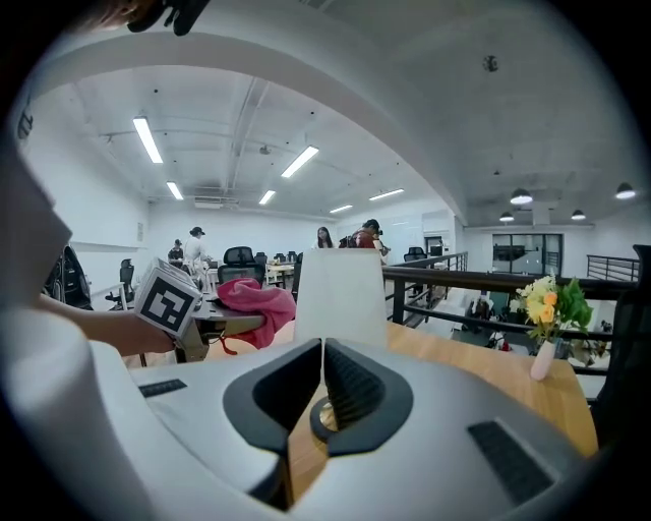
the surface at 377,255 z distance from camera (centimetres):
20.8
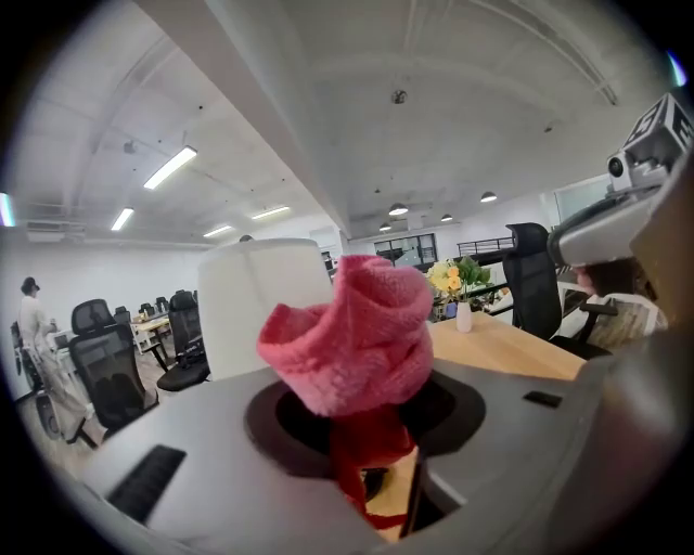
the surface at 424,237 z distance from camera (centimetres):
632.9
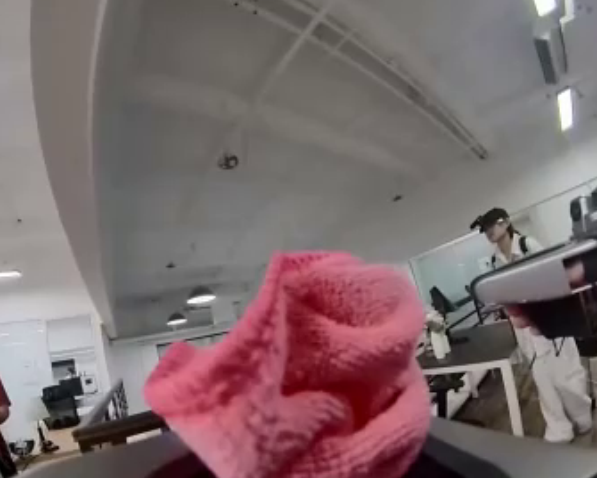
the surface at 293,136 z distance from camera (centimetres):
338.0
